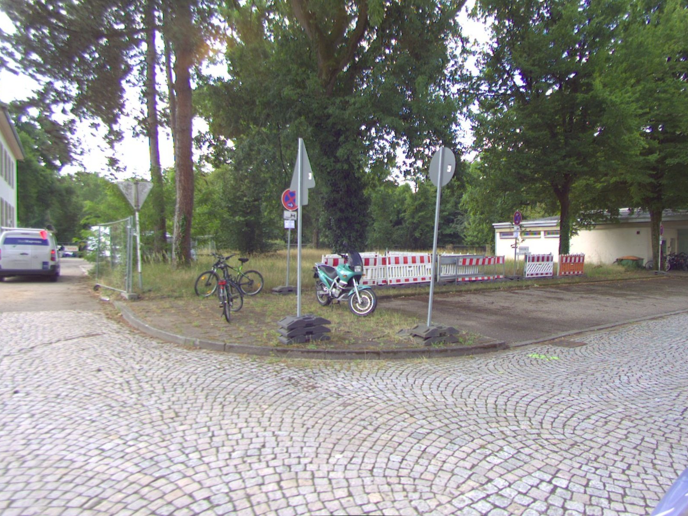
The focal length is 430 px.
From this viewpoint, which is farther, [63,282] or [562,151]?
[562,151]

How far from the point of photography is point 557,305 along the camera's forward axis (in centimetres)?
1141

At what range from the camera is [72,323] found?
829 cm

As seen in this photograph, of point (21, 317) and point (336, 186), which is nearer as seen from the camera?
point (21, 317)

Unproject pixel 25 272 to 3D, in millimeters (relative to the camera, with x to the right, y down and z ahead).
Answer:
(-11201, 492, 15500)

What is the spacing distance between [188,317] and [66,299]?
5.37m

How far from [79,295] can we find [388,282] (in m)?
9.22

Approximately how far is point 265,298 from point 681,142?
23238mm

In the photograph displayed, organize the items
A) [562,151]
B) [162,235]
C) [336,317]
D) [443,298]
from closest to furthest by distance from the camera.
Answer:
[336,317], [443,298], [562,151], [162,235]

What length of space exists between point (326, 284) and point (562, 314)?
5.73 m

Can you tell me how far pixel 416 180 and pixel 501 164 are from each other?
4147 cm

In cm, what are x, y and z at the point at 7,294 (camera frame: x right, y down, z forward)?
(-931, 97, 1222)

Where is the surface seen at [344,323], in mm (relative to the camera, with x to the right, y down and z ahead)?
(10, 1195, 8177)

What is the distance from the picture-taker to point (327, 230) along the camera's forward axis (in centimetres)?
1734

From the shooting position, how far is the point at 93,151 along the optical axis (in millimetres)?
13380

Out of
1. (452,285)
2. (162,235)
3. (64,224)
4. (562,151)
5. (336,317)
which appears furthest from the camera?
(64,224)

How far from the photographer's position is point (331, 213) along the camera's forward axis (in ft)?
54.1

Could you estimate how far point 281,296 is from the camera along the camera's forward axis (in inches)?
459

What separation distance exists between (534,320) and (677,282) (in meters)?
15.0

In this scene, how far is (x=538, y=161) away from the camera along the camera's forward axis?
60.8 feet

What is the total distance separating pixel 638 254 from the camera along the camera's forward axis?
30757mm

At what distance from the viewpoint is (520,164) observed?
18317 millimetres
